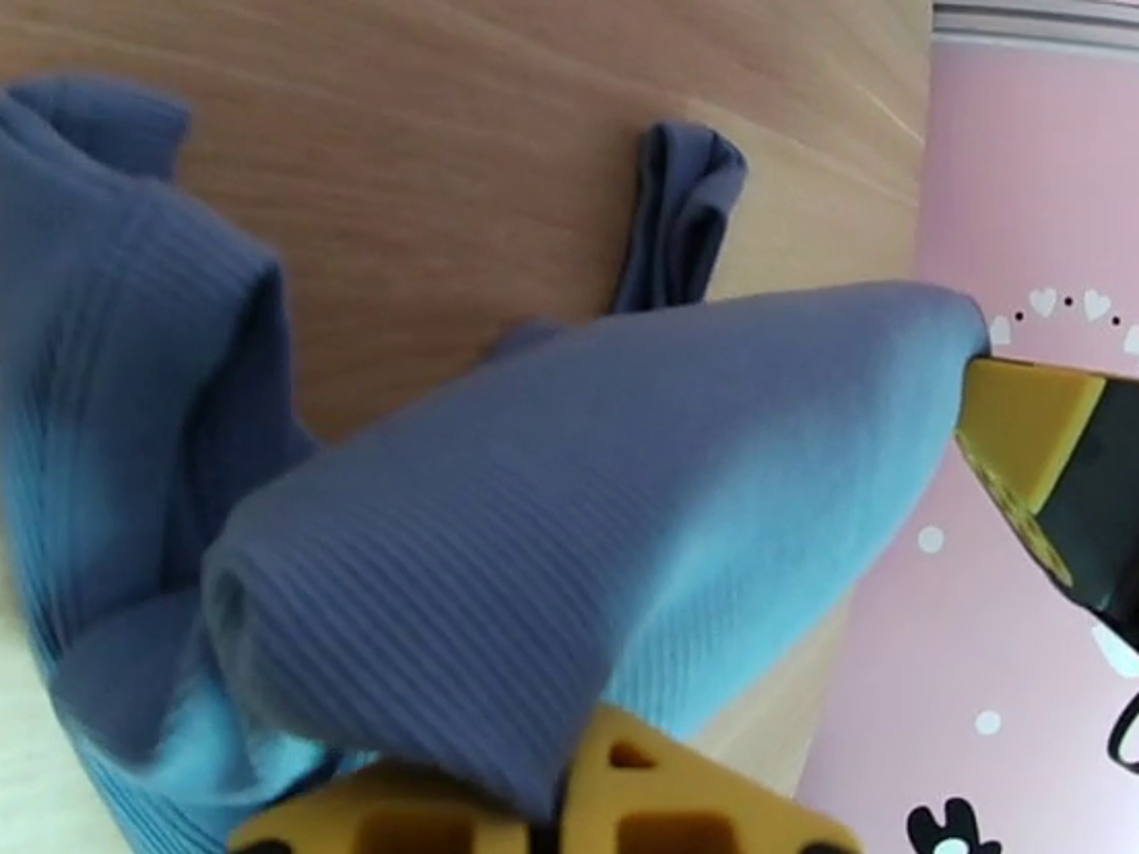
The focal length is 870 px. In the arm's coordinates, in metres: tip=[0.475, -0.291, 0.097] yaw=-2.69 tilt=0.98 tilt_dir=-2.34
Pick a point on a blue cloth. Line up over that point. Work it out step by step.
Blue cloth: at (622, 512)
Going straight down, the gripper lands at: (159, 540)
Gap right in the image: about 0.007 m
Gap up in the image: about 0.028 m
Image right, in the arm's axes = (cos(yaw), sin(yaw)) = (cos(-2.69), sin(-2.69)) = (-0.900, -0.436)
Image up, in the arm's axes = (-sin(yaw), cos(yaw)) = (0.436, -0.900)
Move = gap right * image right + gap up * image up = 0.007 * (-0.900, -0.436) + 0.028 * (0.436, -0.900) = (0.006, -0.028) m
Goal = tip + move = (0.475, -0.291) + (0.006, -0.028) = (0.481, -0.319) m
Length of the move = sqrt(0.006^2 + (-0.028)^2) = 0.029 m
Lined up before the move (within 0.02 m)? 0.029 >= 0.02, so no
